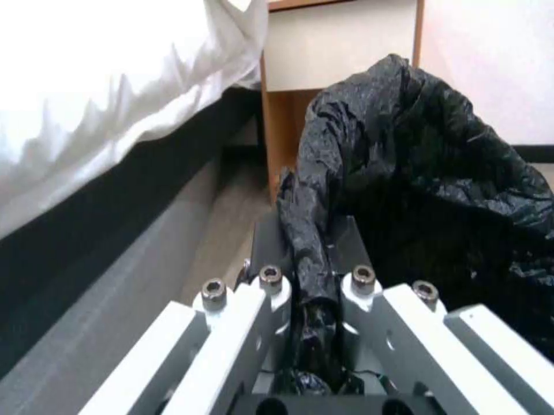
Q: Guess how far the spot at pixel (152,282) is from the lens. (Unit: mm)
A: 499
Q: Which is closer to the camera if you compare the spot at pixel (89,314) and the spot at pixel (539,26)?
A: spot at pixel (89,314)
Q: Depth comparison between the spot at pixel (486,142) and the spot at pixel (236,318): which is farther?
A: spot at pixel (486,142)
